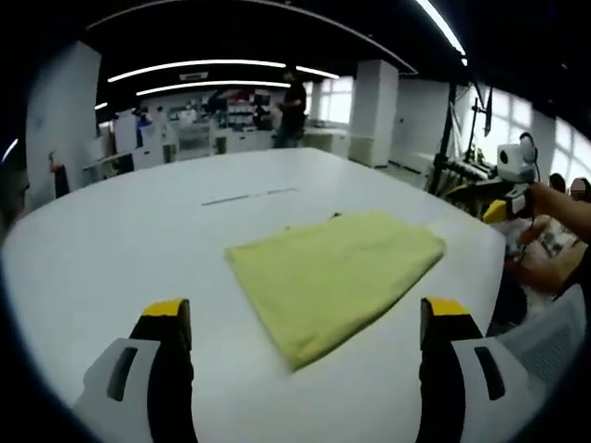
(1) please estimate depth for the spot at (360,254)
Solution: About 31.3 cm.
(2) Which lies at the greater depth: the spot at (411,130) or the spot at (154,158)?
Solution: The spot at (411,130).
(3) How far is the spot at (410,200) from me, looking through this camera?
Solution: About 54.9 cm.
